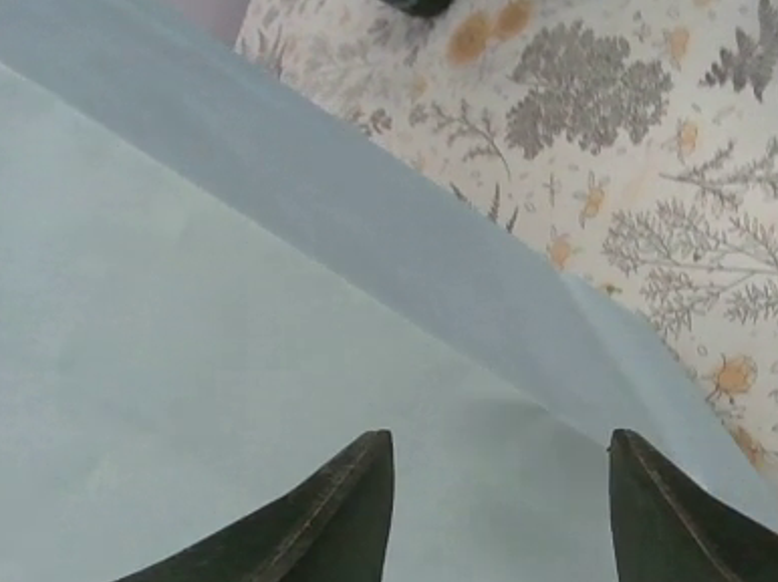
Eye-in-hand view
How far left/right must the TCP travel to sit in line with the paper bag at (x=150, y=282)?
Roughly 3.0 inches left.
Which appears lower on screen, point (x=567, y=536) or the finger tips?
Point (x=567, y=536) is lower in the photo.
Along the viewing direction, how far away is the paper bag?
It's roughly 6.8 inches from the lens.
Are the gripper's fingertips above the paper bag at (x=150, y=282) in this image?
No.
